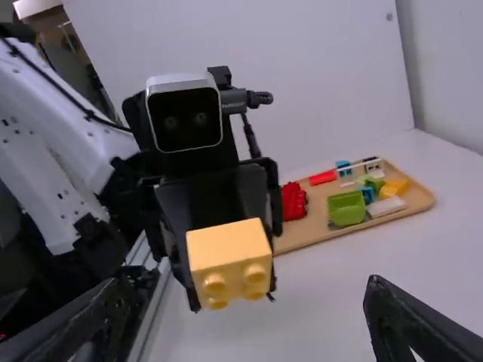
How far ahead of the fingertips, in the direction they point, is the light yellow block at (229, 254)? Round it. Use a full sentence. For the fingertips to be even with the light yellow block at (229, 254), the arm must advance 2 cm.
